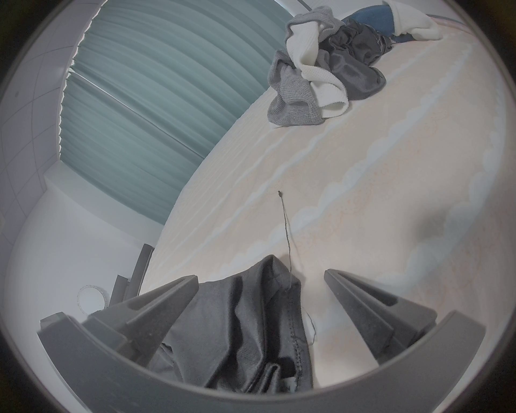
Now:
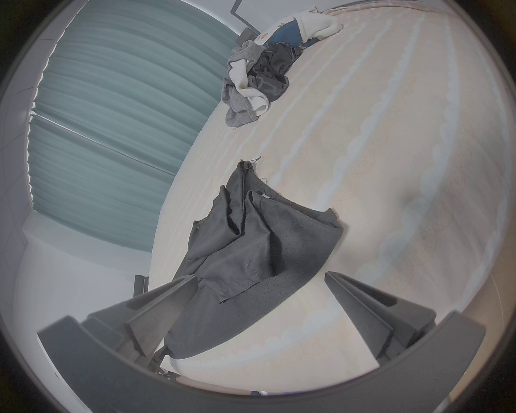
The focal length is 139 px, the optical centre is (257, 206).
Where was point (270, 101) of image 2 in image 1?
[351, 98]
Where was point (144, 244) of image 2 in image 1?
[160, 216]
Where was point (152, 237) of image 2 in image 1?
[170, 212]
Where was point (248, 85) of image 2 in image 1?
[316, 63]
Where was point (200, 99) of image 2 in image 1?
[246, 84]
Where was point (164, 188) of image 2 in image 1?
[190, 168]
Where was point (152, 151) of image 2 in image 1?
[185, 128]
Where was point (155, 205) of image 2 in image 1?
[179, 182]
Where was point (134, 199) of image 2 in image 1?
[159, 172]
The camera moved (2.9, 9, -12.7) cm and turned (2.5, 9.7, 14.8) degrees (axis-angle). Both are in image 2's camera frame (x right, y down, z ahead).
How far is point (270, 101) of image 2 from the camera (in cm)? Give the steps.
Same point in image 1: (351, 98)
Lens distortion: too large to triangulate
Depth ≈ 28.2 cm
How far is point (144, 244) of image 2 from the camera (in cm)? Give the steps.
Same point in image 1: (160, 216)
Lens distortion: too large to triangulate
Depth ≈ 197.5 cm
